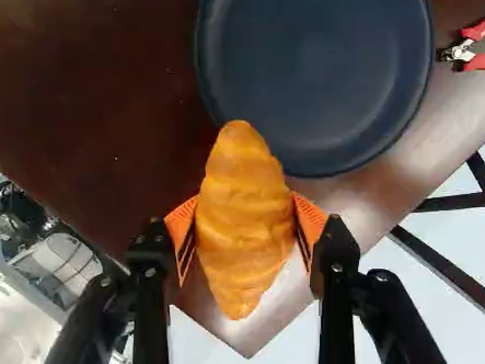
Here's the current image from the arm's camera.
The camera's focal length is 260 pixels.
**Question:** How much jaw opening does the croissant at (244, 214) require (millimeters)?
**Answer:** Around 61 millimetres.

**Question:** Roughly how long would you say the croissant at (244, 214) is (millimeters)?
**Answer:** Around 130 millimetres.

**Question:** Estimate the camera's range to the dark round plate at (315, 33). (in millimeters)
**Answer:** Around 280 millimetres.

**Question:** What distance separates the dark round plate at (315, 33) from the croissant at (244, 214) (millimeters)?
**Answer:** Around 226 millimetres.

